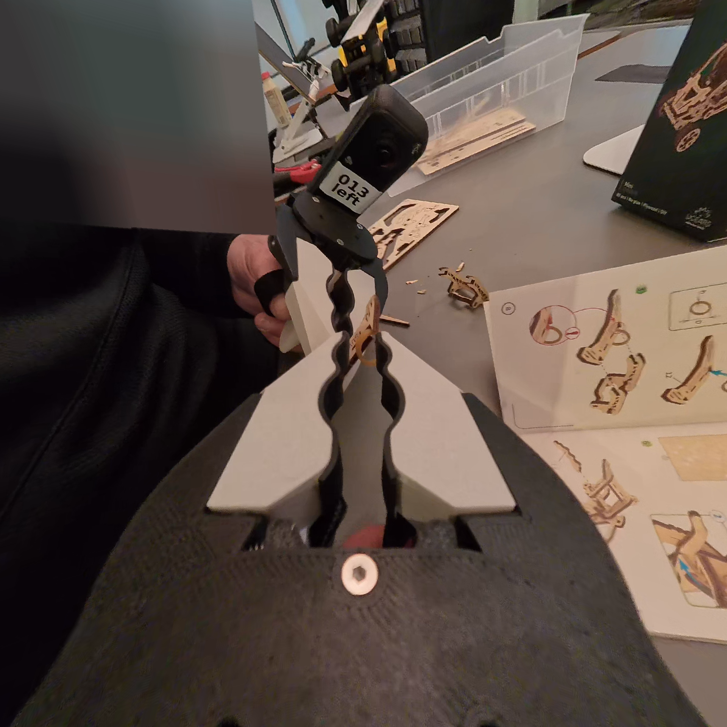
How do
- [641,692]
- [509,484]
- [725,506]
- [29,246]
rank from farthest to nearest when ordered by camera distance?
[29,246] > [725,506] > [509,484] > [641,692]

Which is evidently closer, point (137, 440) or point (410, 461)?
point (410, 461)

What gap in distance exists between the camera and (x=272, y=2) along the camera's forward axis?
343.2 cm

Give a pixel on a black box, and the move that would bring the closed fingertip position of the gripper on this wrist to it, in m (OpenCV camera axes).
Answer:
(688, 138), offset (0.227, -0.143, 0.061)

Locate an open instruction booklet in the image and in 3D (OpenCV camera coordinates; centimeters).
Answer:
(609, 354), at (12.4, -0.5, 15.3)

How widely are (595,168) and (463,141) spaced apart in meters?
0.183

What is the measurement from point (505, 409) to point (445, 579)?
148mm

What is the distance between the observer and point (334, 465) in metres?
0.073

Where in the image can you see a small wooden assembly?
(464,287)

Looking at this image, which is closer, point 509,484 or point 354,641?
point 354,641

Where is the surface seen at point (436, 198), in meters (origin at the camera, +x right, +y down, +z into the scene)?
(0.100, -0.227, 0.421)

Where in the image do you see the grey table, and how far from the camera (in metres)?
(511, 204), 0.347 metres

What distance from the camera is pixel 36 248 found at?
167 mm

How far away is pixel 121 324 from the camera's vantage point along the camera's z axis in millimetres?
195

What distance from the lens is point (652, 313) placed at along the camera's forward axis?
0.143 metres

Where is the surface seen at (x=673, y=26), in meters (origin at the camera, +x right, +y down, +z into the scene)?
(0.525, -0.572, 0.518)

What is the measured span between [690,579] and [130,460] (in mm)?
278

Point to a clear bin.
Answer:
(492, 78)

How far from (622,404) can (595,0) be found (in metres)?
5.777

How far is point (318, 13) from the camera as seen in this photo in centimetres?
356.5

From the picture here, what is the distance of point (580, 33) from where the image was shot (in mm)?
366

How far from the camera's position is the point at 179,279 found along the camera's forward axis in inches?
10.95
